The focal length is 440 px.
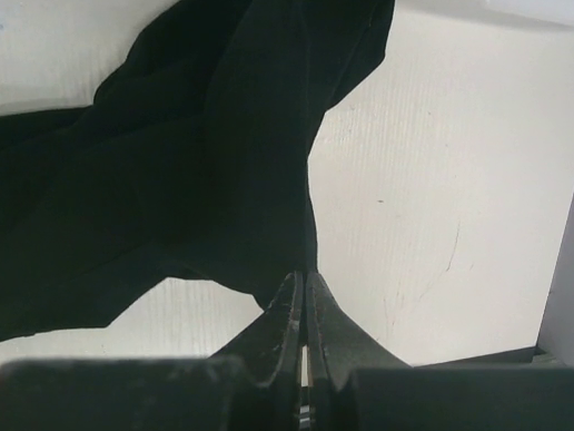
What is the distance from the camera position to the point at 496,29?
356 millimetres

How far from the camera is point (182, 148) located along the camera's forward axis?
0.958ft

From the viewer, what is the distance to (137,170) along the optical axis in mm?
286

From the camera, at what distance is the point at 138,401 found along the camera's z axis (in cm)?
3.2

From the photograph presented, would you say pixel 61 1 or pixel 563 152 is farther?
pixel 563 152

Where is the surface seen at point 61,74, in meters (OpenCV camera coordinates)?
(-0.144, -0.090, 0.286)

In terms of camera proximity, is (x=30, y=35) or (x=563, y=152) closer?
(x=30, y=35)

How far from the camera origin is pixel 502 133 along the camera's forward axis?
387 millimetres

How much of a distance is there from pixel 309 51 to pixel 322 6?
0.031 m

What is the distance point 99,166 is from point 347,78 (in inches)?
7.15

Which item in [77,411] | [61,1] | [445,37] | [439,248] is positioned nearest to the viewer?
[77,411]

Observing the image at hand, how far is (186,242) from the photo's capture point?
300mm

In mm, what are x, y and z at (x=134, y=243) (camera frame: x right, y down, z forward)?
(-102, 19, 294)

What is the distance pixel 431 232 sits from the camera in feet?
1.305

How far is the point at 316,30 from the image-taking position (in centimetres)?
28.7

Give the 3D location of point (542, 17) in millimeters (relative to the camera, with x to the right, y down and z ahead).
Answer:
(149, -116, 249)

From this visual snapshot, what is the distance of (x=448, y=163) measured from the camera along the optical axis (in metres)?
0.382

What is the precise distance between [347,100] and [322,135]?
33 millimetres

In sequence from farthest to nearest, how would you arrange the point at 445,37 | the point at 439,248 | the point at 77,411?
the point at 439,248, the point at 445,37, the point at 77,411

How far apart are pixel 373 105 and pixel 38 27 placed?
23.5cm

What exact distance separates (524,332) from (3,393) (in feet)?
1.765

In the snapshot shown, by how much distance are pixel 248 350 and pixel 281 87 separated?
22.1cm

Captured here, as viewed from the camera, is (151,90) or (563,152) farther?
(563,152)
